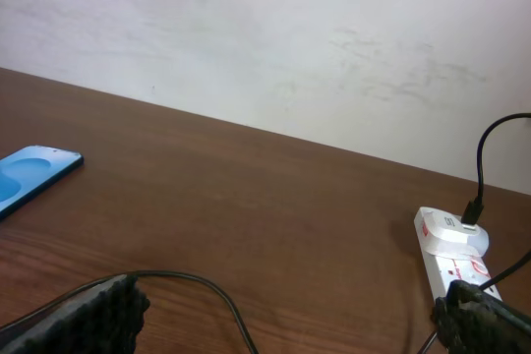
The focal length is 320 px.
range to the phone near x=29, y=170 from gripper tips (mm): 416
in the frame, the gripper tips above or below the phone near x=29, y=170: below
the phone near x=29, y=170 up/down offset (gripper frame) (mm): 77 down
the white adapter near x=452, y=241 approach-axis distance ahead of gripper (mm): 217
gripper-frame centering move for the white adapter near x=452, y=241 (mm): 173 to the right, then 139 down
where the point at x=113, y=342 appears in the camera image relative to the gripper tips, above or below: below
